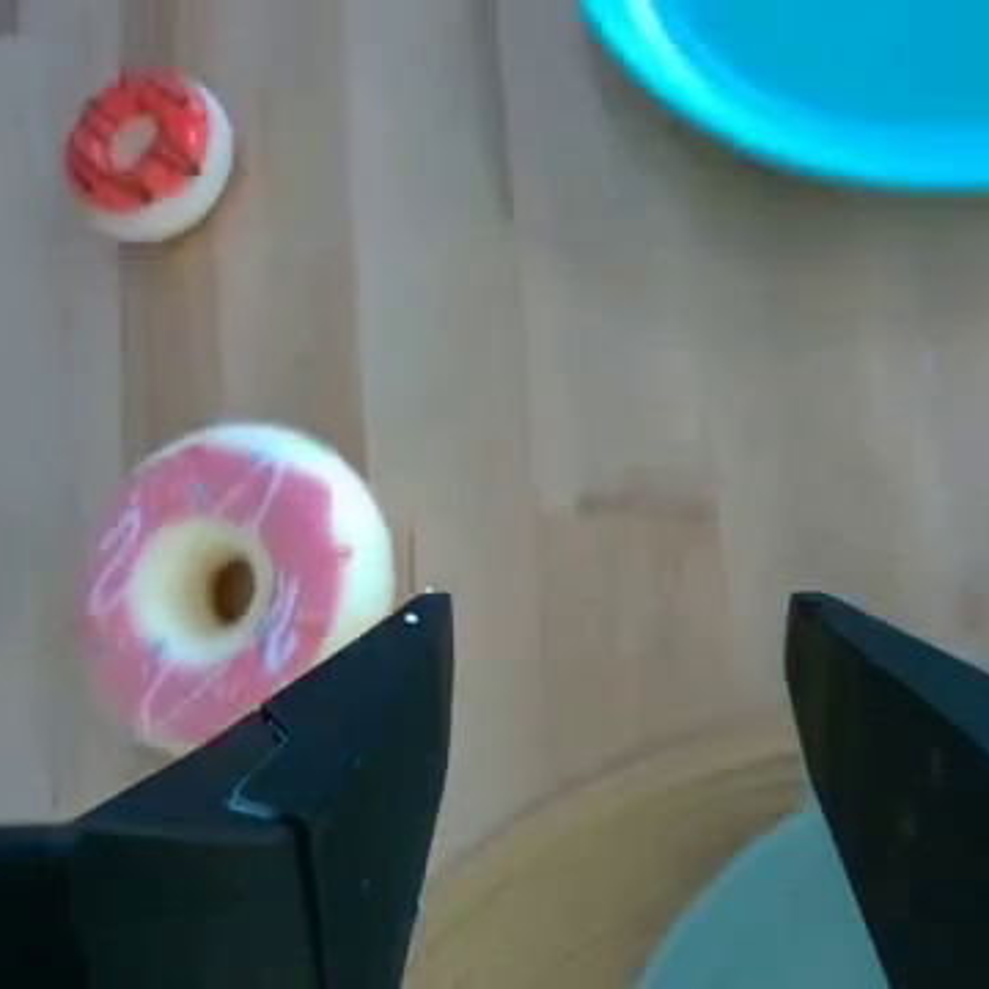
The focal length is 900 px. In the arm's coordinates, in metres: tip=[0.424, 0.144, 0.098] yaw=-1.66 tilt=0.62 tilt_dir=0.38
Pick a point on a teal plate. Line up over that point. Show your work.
Teal plate: at (927, 94)
Spot straight below the gripper: (737, 650)
Gap right in the image ≈ 0.051 m
Gap up in the image ≈ 0.128 m
Image right, in the arm's axes = (cos(yaw), sin(yaw)) = (cos(-1.66), sin(-1.66)) = (-0.089, -0.996)
Image up, in the arm's axes = (-sin(yaw), cos(yaw)) = (0.996, -0.089)
Move = gap right × image right + gap up × image up = 0.051 × (-0.089, -0.996) + 0.128 × (0.996, -0.089) = (0.123, -0.062) m
New position = tip + move = (0.424, 0.144) + (0.123, -0.062) = (0.547, 0.082) m
Distance to move = √(0.123² + (-0.062)²) = 0.138 m
Lined up before the move (within 0.02 m)? 0.138 ≥ 0.02, so no
